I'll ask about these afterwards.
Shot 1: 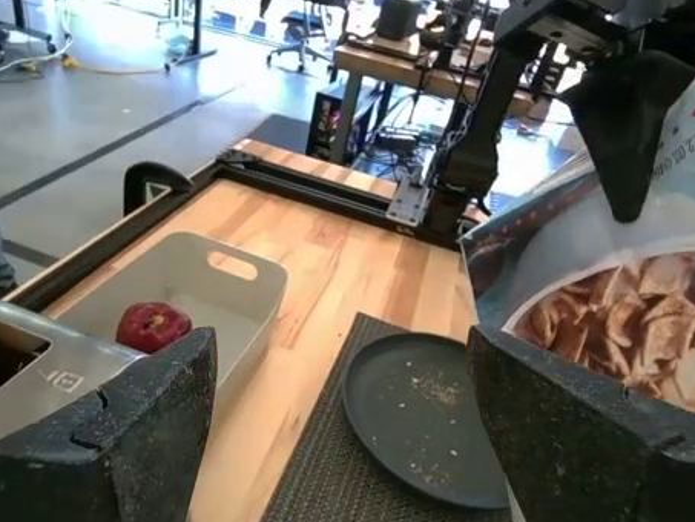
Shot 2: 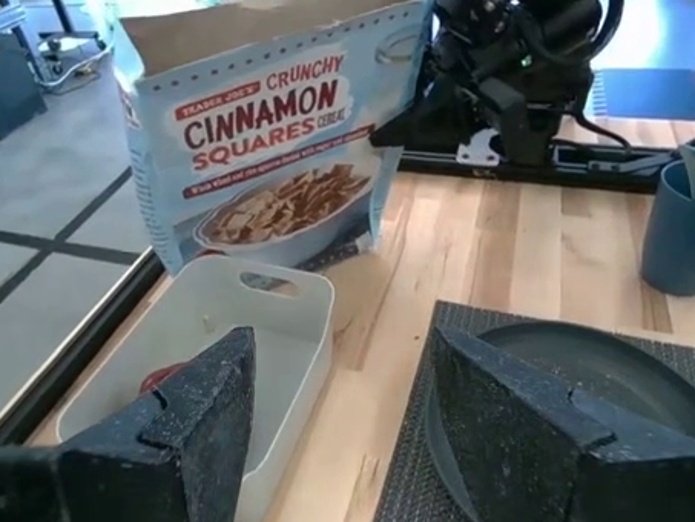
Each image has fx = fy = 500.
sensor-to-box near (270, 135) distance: 37 cm
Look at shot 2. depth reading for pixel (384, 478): 36 cm
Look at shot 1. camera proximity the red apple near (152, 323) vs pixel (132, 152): the red apple near (152, 323)
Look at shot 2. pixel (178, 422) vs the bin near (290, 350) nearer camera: pixel (178, 422)
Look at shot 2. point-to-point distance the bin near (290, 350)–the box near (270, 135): 19 cm
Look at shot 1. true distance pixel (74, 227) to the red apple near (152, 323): 194 cm
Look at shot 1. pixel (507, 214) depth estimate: 35 cm
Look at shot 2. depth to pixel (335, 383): 43 cm
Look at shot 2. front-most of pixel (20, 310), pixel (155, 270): pixel (155, 270)
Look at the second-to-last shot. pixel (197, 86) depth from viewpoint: 393 cm
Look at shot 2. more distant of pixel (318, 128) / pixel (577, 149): pixel (577, 149)
